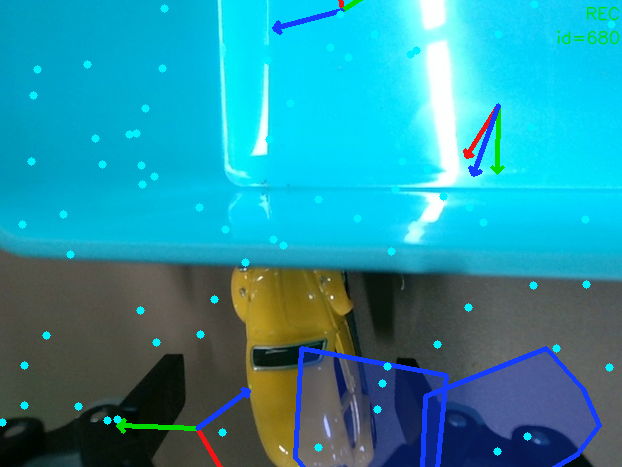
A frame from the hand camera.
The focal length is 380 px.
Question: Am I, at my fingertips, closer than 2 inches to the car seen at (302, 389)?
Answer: Yes

